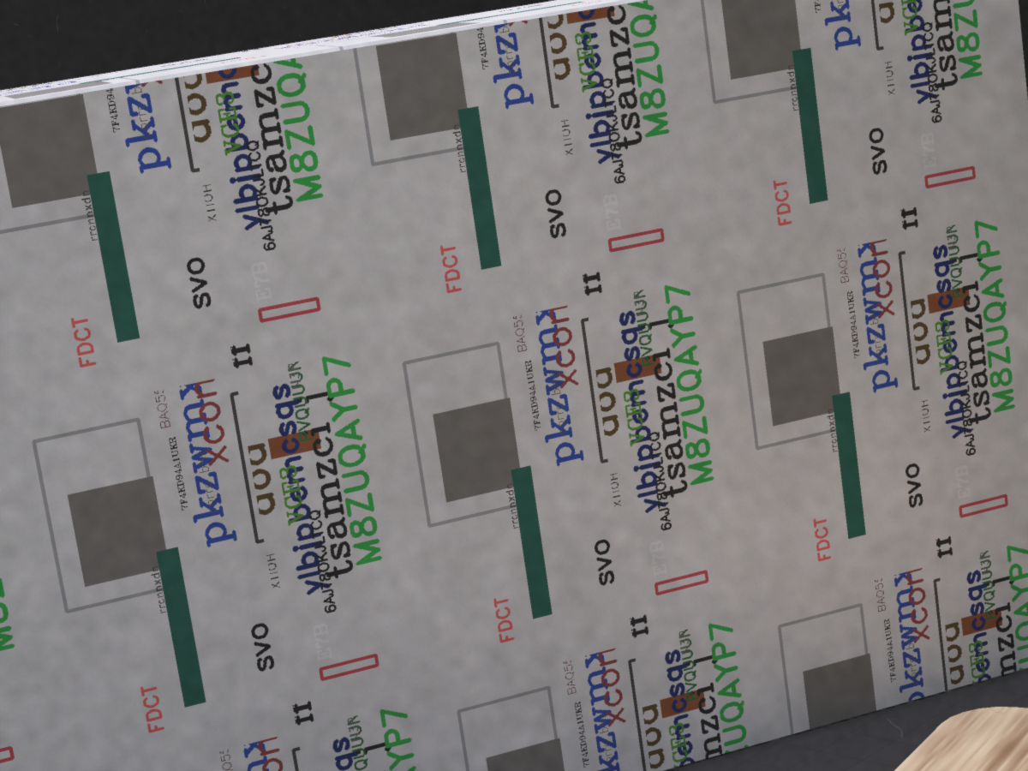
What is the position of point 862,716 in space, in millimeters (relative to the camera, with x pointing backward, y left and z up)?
(-564, -88, -84)

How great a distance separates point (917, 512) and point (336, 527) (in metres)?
0.15

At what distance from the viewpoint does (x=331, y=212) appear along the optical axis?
1.627ft

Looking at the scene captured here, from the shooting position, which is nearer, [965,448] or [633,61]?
[633,61]

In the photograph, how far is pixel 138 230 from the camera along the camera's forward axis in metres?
0.48

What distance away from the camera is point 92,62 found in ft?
2.25

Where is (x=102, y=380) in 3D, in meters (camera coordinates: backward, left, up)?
(-0.484, 0.089, 0.001)

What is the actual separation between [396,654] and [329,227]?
101 millimetres

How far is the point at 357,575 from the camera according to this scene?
0.51m

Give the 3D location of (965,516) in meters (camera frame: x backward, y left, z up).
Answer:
(-0.565, -0.114, -0.033)

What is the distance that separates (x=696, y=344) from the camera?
0.53 metres

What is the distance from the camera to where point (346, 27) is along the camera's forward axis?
29.67 inches

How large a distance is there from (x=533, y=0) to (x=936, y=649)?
0.34 m

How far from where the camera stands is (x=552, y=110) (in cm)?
51.0

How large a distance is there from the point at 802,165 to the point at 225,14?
254mm

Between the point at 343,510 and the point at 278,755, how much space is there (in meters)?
0.06

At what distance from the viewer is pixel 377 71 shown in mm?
495

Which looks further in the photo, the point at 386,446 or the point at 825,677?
the point at 825,677

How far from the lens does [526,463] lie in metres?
0.52

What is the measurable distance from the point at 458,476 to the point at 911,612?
12.8cm
